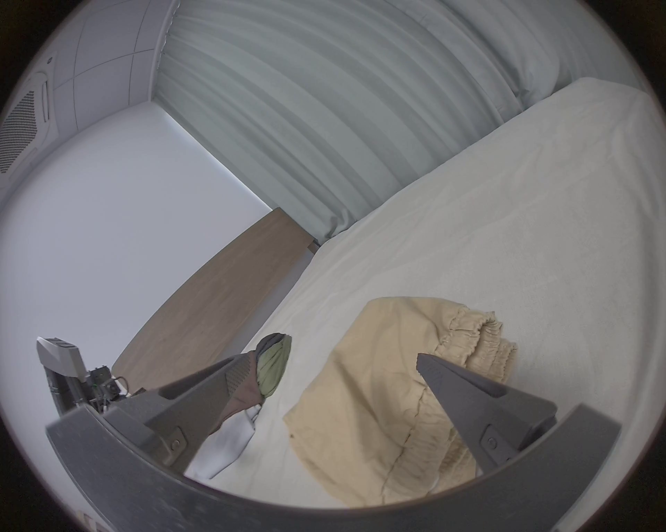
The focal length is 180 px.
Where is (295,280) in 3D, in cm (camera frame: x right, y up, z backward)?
(-24.9, -9.4, -119.6)

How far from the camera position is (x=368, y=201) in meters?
1.059

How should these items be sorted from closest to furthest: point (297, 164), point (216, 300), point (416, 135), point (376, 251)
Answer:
point (376, 251) → point (416, 135) → point (216, 300) → point (297, 164)

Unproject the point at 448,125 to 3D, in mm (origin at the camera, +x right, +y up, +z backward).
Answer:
(531, 645, -597)

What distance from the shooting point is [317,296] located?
626 mm

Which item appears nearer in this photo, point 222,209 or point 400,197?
point 400,197

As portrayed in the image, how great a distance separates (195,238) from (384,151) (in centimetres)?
121.4

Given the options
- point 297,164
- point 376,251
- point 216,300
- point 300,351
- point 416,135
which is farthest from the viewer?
point 297,164

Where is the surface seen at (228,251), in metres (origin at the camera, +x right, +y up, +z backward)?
(-0.635, 0.090, -1.006)

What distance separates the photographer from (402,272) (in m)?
0.352

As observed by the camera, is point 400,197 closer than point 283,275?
Yes

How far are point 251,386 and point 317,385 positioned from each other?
30.1 cm

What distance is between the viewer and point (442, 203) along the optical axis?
0.429 meters

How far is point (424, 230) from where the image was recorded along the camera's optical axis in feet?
1.319

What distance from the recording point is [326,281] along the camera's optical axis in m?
0.674

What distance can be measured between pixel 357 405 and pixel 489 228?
319 millimetres

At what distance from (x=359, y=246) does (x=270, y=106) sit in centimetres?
103.4

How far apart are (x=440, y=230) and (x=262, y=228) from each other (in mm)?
1124

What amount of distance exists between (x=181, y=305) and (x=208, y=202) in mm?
736

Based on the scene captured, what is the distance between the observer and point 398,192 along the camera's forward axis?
931mm

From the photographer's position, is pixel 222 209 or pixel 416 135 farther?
pixel 222 209

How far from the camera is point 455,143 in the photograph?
0.626 m

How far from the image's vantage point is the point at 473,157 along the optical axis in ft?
1.538
